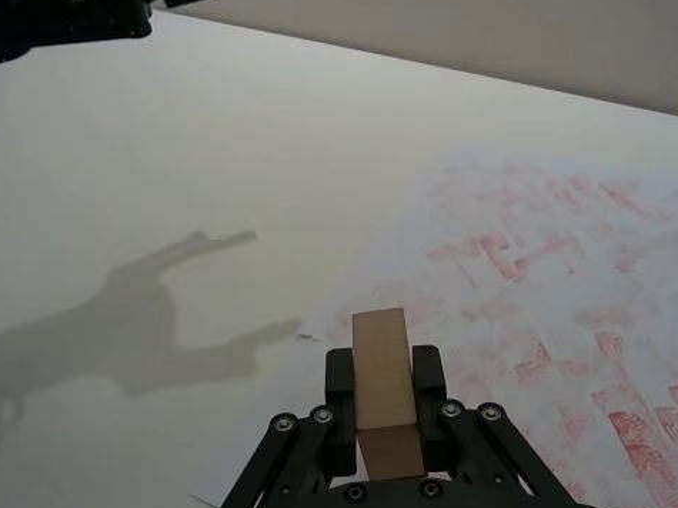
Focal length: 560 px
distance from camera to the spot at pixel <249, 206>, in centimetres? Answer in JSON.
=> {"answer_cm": 35.3}
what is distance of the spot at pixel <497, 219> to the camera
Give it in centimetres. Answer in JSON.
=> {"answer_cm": 32.6}
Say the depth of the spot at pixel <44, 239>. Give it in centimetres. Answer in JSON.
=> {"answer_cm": 34.0}
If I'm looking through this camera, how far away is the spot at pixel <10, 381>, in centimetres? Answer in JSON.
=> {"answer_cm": 25.5}
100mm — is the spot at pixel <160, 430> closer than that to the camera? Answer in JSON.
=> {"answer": false}
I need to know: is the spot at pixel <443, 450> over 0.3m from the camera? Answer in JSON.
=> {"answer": false}
